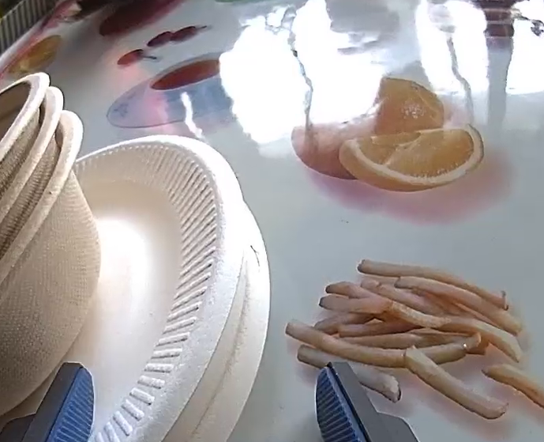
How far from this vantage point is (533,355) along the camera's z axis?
0.115 meters

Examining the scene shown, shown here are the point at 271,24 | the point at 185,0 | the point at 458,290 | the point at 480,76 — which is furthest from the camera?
the point at 185,0

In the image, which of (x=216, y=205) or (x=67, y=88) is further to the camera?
(x=67, y=88)

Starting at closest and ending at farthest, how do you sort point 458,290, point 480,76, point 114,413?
1. point 114,413
2. point 458,290
3. point 480,76

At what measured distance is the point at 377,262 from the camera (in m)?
0.151

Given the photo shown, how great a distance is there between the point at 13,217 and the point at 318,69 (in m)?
0.177

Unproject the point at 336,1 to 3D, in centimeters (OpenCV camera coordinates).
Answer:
(4.4, -13.7, 28.4)

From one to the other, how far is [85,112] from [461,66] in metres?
0.226

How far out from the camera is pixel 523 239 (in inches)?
5.47

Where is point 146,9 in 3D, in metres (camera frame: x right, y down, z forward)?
(-0.107, -0.191, 0.397)

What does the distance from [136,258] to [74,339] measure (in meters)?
0.033

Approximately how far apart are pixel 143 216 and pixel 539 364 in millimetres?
132

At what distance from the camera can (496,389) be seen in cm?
11.3

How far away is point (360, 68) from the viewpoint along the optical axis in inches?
8.86

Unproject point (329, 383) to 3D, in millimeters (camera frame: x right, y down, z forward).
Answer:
(14, 37, 108)

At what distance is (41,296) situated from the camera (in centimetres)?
11.1

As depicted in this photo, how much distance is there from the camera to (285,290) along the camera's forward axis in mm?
155

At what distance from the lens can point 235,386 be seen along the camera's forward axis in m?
0.114

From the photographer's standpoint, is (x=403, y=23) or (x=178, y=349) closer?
(x=178, y=349)

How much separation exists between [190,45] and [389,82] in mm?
152

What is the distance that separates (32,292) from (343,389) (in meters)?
0.078

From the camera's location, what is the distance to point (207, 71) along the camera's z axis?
0.272 metres

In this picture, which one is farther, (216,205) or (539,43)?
(539,43)
